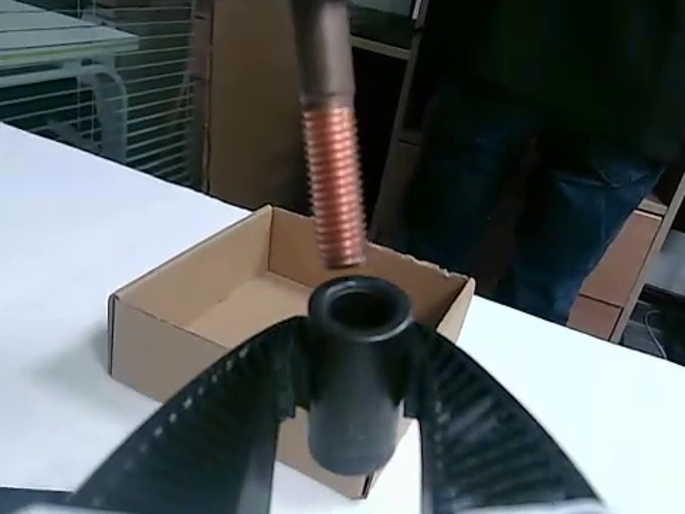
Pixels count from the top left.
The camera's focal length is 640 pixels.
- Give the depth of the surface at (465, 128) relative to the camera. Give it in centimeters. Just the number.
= 91.4
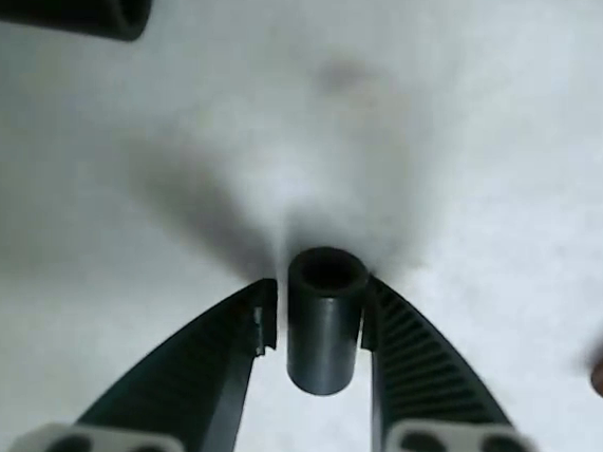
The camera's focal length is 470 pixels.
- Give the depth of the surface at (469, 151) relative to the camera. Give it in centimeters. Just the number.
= 11.9
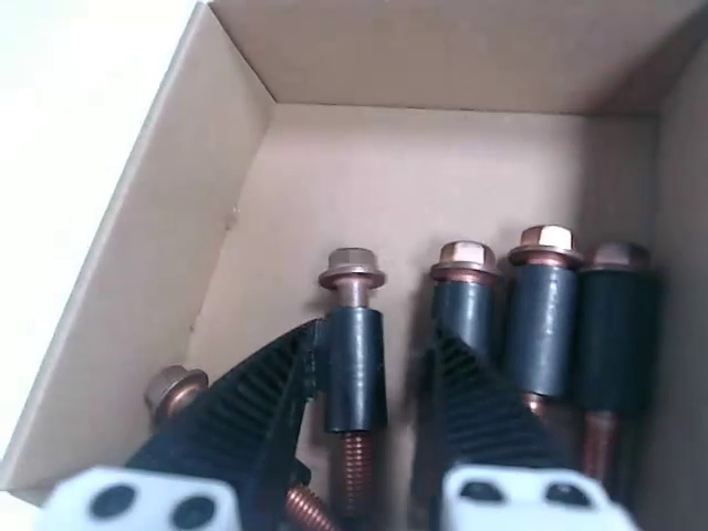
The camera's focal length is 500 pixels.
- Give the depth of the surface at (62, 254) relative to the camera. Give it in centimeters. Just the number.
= 20.9
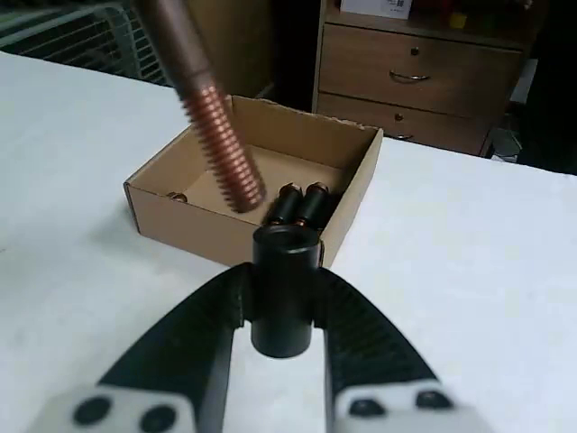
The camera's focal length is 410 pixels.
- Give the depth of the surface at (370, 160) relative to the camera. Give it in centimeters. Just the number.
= 34.6
